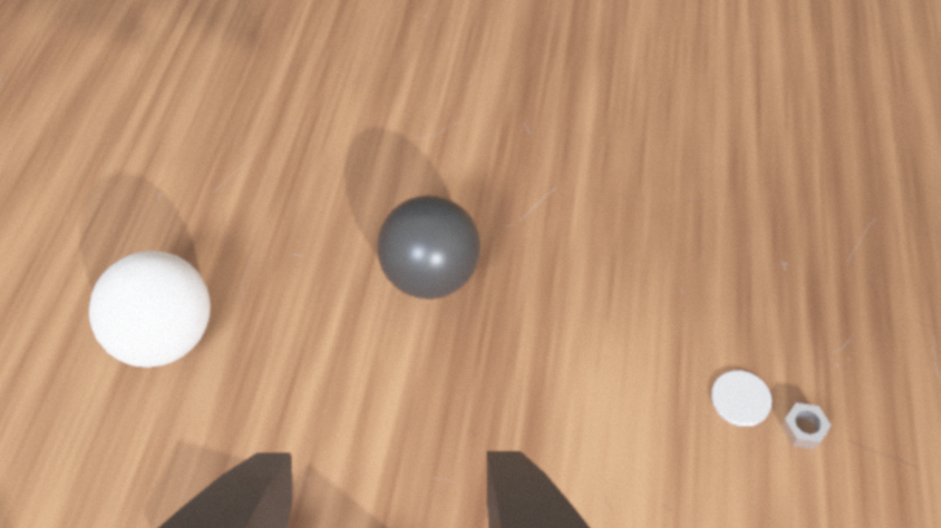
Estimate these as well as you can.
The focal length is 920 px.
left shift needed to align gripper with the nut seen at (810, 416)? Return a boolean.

False

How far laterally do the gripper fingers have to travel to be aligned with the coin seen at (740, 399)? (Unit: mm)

Right by 115 mm.

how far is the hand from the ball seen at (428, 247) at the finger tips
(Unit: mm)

160 mm.

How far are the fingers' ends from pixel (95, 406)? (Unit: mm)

211 mm.

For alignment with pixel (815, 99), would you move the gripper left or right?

Right.

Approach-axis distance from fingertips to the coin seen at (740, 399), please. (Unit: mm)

142 mm.

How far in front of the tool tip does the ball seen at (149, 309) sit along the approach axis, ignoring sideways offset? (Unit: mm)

149 mm.

